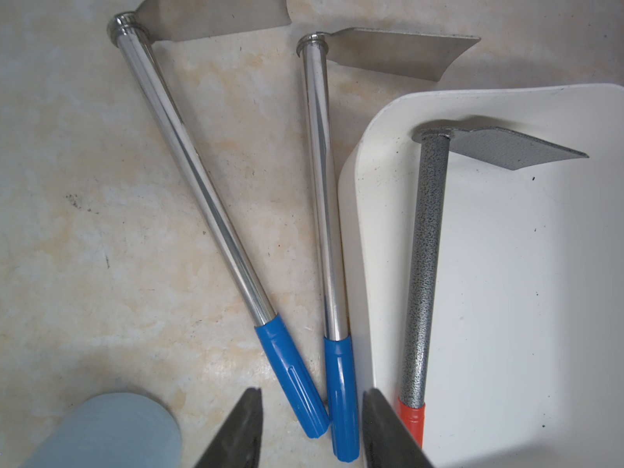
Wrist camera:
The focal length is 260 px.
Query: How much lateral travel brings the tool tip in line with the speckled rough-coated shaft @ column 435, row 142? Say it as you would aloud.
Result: four inches right
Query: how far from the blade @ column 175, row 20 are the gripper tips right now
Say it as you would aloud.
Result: ten inches
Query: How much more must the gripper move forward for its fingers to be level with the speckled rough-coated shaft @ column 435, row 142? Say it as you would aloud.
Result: six inches
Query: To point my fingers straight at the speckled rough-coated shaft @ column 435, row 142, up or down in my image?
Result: up
